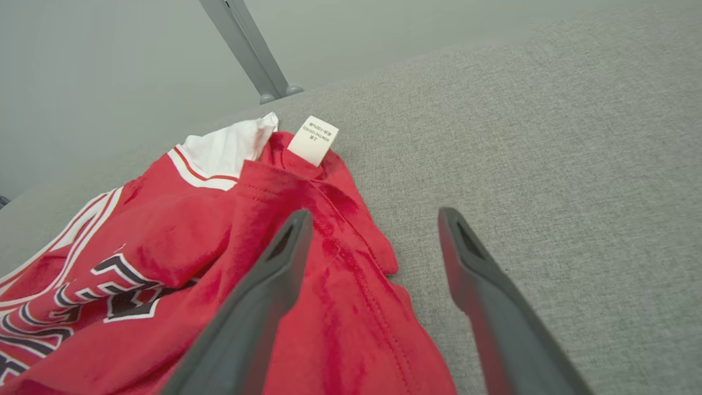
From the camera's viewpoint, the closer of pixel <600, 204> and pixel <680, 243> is pixel <680, 243>.
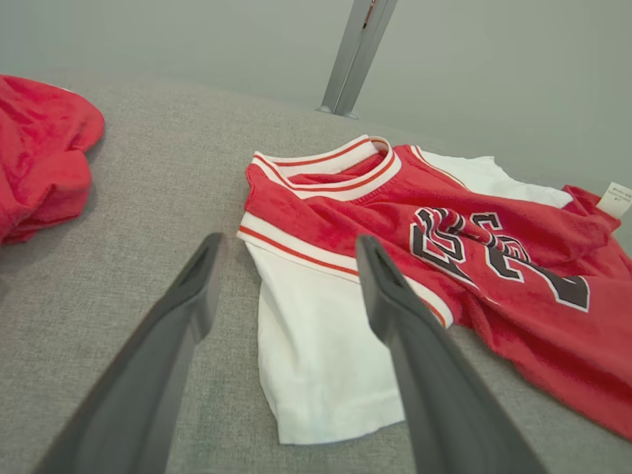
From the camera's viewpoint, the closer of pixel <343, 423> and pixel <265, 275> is pixel <343, 423>.
